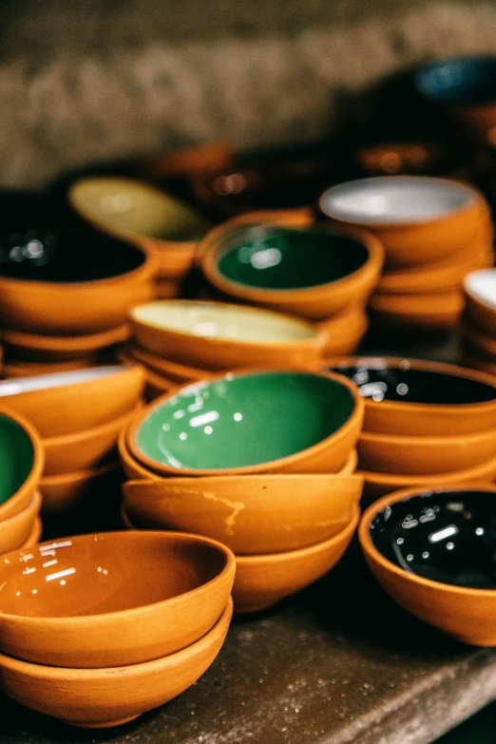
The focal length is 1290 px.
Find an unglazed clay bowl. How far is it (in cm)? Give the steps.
Pixel: (246, 508)
Edges: (123, 505), (352, 510)
Size in the image = √((352 - 123)² + (510 - 505)²) = 229 px
Real size ≈ 11.7 cm
Depth = focal length · real size / size in the image = 1290 · 11.7 / 229 = 65.9 cm
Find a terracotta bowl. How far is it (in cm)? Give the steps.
Pixel: (250, 426)
Edges: (126, 437), (362, 414)
Size in the image = √((362 - 126)² + (437 - 414)²) = 237 px
Real size ≈ 13.9 cm
Depth = focal length · real size / size in the image = 1290 · 13.9 / 237 = 75.7 cm
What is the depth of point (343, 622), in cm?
70.4
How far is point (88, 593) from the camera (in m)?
0.665
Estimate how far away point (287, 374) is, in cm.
77.8
